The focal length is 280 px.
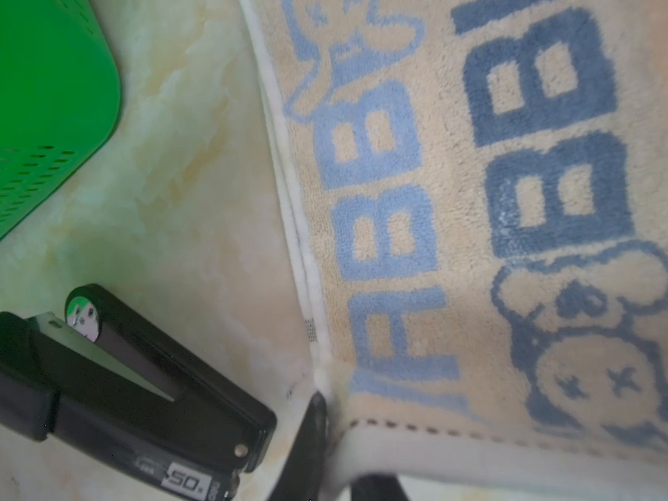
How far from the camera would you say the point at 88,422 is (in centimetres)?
11.9

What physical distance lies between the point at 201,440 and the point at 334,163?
0.128m

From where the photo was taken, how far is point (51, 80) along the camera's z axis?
12.2cm

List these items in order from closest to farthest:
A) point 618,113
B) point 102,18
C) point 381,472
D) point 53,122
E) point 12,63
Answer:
point 381,472 → point 618,113 → point 12,63 → point 53,122 → point 102,18

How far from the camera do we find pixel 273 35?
124mm

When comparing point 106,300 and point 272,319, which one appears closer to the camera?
point 272,319

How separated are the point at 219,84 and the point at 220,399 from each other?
0.496 ft

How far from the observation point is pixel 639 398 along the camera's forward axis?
0.092m

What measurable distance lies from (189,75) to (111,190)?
0.082 m

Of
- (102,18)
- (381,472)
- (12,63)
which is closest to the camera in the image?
(381,472)

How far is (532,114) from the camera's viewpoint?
0.316 feet

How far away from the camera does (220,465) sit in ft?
0.391

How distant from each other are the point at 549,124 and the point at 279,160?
105 mm

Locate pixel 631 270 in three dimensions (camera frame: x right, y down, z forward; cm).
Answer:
(9.8, 0.6, 9.1)

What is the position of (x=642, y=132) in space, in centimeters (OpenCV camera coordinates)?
(9.7, -3.5, 8.7)

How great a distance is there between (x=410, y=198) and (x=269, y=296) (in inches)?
3.24

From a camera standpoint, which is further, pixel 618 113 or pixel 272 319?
pixel 272 319

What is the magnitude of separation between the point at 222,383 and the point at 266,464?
47mm

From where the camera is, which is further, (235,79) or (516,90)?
(235,79)

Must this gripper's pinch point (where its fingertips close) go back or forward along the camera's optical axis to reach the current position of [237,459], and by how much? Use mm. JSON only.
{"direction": "forward", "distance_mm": 29}

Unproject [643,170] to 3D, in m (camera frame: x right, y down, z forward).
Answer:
(0.098, -0.024, 0.088)

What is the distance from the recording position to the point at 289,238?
5.24 inches

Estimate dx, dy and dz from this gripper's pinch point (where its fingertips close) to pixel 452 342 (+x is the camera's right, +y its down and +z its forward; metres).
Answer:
(0.047, -0.017, 0.015)

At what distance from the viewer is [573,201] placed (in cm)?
9.5

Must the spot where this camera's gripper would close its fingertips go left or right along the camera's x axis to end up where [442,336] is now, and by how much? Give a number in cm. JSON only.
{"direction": "right", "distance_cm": 4.3}

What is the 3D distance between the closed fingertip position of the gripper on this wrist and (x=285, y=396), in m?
0.059

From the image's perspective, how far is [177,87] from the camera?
0.150 m
